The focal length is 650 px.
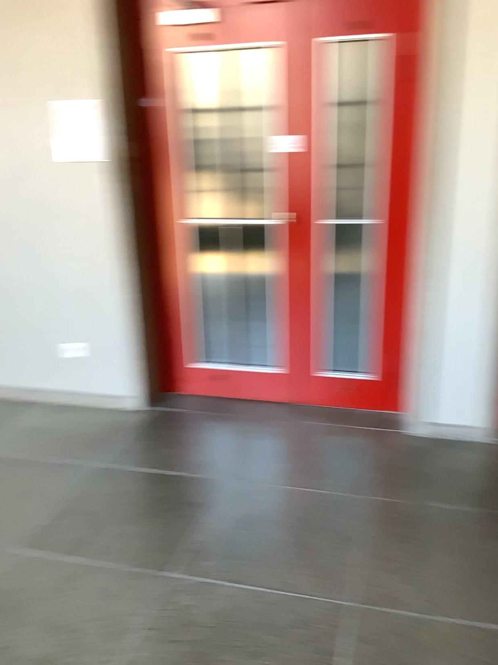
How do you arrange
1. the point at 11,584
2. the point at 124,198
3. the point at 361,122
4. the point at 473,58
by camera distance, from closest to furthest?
the point at 11,584 → the point at 473,58 → the point at 361,122 → the point at 124,198

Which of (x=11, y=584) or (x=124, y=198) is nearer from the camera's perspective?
(x=11, y=584)

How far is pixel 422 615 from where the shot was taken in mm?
2126

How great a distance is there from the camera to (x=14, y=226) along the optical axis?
3624 millimetres

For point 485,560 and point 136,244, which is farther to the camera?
point 136,244

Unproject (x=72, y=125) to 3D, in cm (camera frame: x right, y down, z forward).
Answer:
(-91, -107, 337)

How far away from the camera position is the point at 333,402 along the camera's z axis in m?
3.74

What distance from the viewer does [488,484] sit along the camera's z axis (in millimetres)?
2871

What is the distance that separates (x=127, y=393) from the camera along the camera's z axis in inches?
154

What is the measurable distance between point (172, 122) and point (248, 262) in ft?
2.77

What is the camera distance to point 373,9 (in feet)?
10.2

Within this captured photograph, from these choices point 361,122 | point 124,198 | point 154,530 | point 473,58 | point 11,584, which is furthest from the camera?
point 124,198

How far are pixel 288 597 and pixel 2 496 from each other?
4.73ft

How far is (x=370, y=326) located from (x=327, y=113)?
3.69 ft

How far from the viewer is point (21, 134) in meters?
3.49

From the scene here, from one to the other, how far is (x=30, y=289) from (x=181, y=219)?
0.99m

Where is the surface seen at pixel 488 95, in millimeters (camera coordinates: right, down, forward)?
(1102, -1089, 2996)

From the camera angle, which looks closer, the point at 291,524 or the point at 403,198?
the point at 291,524

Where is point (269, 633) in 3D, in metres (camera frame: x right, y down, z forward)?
(0.07, 0.97, 2.07)

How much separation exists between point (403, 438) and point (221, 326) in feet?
4.07

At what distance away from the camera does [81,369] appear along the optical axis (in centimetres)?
388

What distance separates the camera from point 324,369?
3.73 meters

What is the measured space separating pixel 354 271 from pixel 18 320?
198 cm
